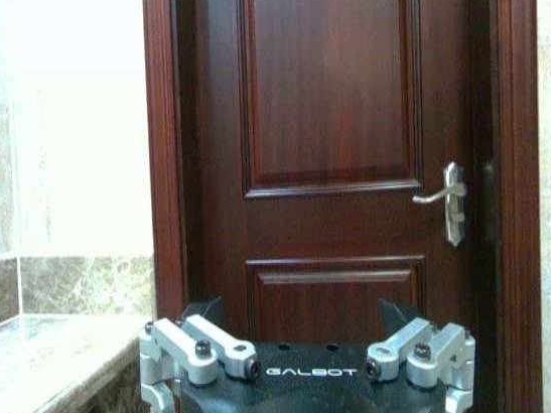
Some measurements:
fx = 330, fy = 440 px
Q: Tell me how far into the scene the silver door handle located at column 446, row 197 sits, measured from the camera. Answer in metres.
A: 0.754 m
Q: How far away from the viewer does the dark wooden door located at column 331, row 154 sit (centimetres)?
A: 80.4 cm
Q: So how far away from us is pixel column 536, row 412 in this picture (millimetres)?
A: 636 mm
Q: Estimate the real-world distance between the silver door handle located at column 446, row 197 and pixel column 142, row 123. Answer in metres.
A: 0.732 m
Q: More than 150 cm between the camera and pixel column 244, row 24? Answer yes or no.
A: no
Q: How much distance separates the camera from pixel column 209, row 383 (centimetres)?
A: 12.6 cm
